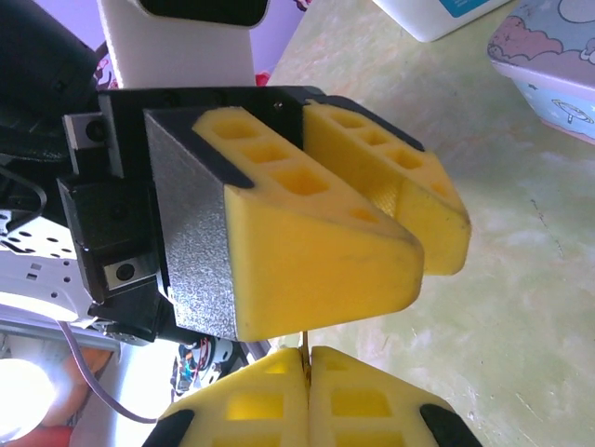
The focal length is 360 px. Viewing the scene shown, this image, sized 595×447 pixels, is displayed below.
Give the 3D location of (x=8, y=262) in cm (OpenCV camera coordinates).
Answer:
(-27.7, 3.6, 34.0)

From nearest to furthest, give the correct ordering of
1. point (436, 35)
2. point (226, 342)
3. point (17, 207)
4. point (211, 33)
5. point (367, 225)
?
point (367, 225) < point (211, 33) < point (17, 207) < point (436, 35) < point (226, 342)

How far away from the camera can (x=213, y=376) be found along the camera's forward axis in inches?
16.80

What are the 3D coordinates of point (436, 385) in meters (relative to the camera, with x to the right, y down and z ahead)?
(0.087, 0.103, 0.231)

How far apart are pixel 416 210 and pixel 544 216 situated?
17.4 cm

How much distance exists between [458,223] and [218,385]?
63 mm

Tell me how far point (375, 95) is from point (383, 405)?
37.6cm

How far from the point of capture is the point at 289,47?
64.2cm

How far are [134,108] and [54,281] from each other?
34.0 cm

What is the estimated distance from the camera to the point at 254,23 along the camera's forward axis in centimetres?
11.8

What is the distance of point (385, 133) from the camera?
112 mm

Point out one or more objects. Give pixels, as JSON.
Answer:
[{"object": "key", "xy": [303, 341]}]

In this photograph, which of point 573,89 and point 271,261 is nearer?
point 271,261

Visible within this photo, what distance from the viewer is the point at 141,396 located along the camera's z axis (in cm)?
59.1

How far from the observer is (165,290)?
0.118m

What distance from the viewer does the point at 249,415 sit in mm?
74

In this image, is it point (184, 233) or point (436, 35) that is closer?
point (184, 233)

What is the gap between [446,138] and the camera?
0.976ft
